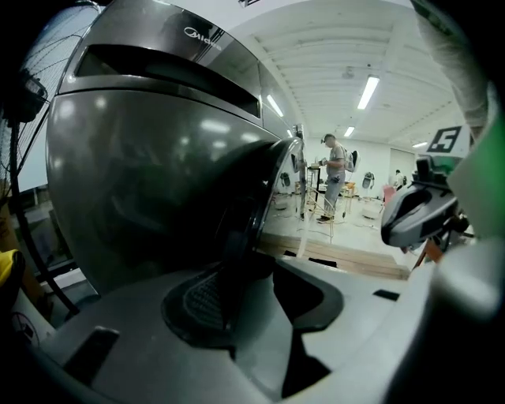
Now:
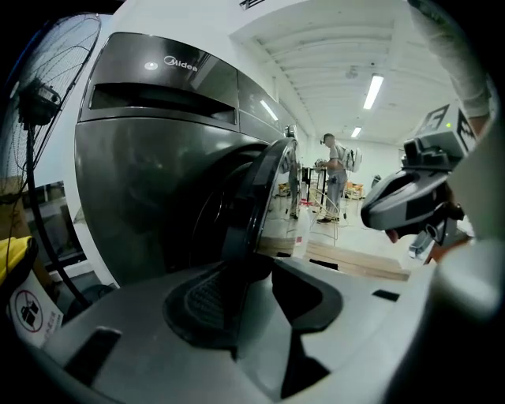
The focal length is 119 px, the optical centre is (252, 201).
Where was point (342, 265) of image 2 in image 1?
[341, 263]
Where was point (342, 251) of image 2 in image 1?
[340, 249]
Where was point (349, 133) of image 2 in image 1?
[343, 133]
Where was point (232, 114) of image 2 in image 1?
[255, 106]
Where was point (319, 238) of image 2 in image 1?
[316, 236]
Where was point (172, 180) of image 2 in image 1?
[191, 182]
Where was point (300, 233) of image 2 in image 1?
[300, 233]
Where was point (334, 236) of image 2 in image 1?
[330, 234]
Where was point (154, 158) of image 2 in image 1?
[167, 150]
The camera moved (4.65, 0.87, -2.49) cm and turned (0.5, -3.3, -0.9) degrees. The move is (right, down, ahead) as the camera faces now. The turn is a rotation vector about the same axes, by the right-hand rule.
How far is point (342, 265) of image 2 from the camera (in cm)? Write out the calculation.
Match in image 1: (341, 263)
Lens distortion: too large to triangulate
Depth ≈ 88.3 cm
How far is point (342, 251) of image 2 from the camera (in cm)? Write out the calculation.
Match in image 1: (340, 249)
Lens distortion: too large to triangulate
Depth ≈ 115.7 cm
